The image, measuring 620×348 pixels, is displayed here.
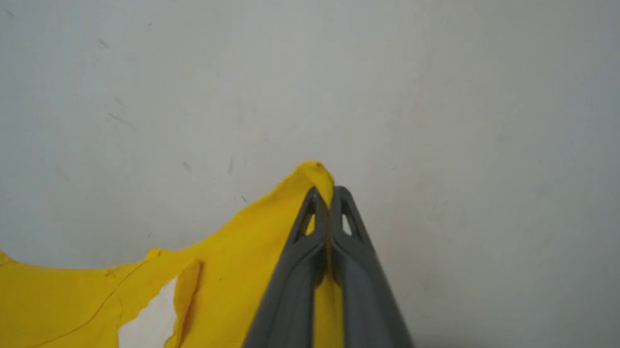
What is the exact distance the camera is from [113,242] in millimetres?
538

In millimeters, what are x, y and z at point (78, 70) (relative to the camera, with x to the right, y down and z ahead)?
(-303, -136, 410)

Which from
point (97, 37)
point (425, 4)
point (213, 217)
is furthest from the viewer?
point (213, 217)

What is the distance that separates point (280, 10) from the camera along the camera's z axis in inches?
13.64

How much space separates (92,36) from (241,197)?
0.920 feet

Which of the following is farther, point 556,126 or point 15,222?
point 15,222

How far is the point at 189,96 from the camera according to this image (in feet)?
1.333

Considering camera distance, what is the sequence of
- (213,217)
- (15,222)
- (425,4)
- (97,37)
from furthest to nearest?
1. (15,222)
2. (213,217)
3. (97,37)
4. (425,4)

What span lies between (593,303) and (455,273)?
25.4 cm

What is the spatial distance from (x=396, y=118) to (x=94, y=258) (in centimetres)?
55.9

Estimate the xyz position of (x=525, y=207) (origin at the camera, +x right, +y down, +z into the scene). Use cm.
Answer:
(30.2, 4.7, 41.5)

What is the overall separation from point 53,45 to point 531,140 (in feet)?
2.047

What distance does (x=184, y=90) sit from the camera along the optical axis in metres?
0.404

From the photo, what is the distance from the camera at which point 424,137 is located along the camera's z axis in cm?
38.6

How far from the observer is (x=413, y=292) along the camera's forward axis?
0.514 m

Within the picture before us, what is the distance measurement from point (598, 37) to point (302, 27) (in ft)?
1.083

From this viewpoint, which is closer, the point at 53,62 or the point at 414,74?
the point at 414,74

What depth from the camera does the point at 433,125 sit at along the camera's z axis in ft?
1.237

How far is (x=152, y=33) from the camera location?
378 millimetres

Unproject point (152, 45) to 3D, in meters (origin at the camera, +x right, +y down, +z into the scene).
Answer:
(-0.195, -0.160, 0.384)

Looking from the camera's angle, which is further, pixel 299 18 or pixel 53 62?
pixel 53 62

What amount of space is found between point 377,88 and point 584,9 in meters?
0.235

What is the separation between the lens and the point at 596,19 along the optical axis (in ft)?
0.963
